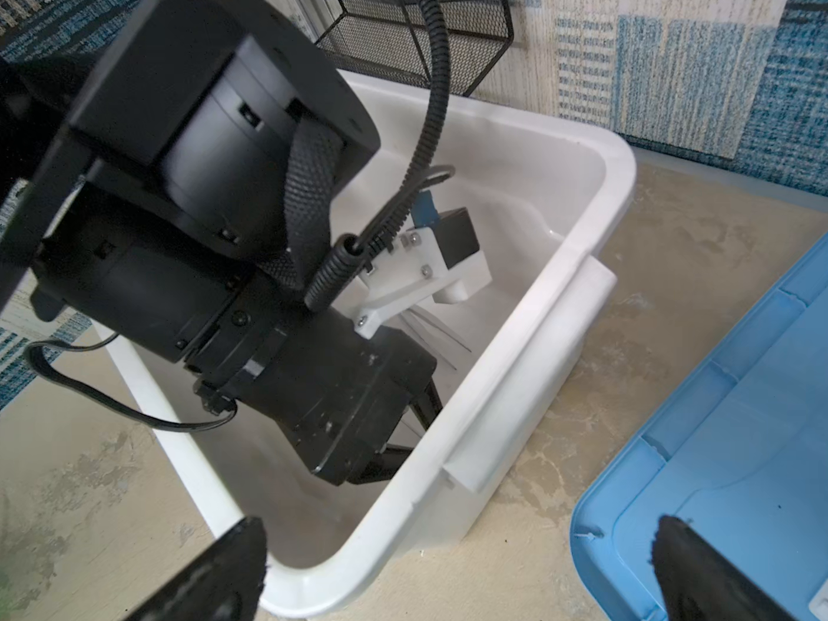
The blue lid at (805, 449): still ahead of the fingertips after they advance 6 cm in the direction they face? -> yes
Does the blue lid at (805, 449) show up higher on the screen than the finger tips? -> yes
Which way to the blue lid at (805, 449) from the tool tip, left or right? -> right
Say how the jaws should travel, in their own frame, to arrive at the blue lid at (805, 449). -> right by 21.9 cm, then down by 9.3 cm, then forward by 12.4 cm
